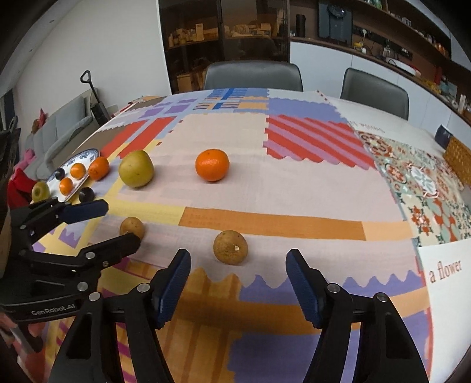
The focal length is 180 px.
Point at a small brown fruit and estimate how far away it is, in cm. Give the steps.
Position in the image: (229, 247)
Edges: (213, 247), (247, 247)
Size in pixels = 247 − 213 = 34 px
Physical size ≈ 2.6 cm
Distance = focal length × physical size ÷ size in pixels = 180 × 2.6 ÷ 34 = 13.8 cm
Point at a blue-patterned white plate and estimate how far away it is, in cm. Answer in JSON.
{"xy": [85, 157], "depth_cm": 29.3}
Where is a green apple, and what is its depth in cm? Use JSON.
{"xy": [136, 166], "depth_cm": 18.9}
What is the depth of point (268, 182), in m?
0.210
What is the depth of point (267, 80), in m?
0.546
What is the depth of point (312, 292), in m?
0.070
